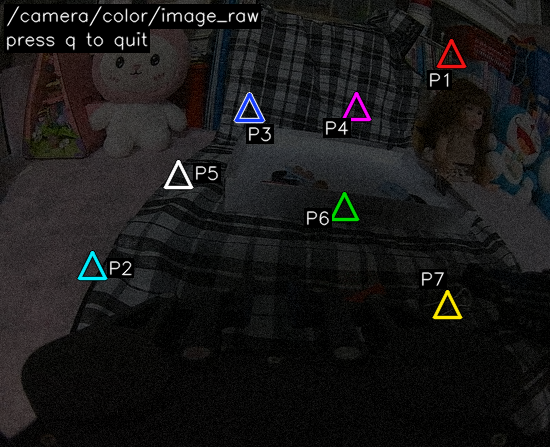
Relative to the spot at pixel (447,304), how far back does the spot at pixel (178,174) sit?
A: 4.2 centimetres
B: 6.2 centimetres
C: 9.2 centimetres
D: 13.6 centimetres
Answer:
D
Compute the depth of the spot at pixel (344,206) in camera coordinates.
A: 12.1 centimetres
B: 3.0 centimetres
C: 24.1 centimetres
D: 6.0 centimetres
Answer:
C
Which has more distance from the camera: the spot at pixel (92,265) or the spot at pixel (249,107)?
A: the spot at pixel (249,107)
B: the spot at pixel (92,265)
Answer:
A
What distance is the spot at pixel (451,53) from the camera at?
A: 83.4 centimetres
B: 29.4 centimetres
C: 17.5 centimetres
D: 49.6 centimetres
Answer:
D
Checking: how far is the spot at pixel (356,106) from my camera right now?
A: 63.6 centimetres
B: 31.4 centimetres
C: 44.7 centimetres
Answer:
C
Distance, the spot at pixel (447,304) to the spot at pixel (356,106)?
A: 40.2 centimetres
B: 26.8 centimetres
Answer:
A
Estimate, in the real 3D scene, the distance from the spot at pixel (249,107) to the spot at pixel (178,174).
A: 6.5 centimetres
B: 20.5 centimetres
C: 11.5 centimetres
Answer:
B
